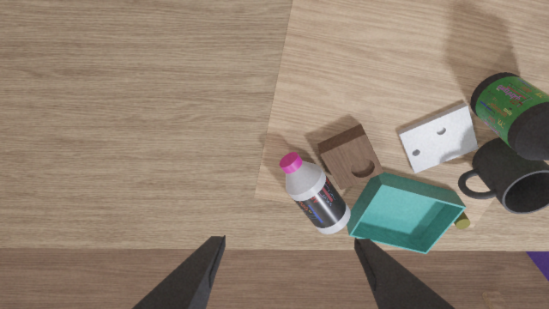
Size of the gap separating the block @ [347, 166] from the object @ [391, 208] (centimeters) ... 1.2cm
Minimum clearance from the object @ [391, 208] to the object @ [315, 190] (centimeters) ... 1.8cm
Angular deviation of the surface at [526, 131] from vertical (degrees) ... 34°
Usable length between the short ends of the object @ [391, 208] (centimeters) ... 13.6cm
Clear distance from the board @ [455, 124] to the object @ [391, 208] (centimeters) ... 1.7cm
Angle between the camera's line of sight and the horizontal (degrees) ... 56°
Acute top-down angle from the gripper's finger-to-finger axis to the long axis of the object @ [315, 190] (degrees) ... 57°
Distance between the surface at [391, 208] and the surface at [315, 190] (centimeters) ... 16.7cm
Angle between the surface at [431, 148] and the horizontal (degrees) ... 0°
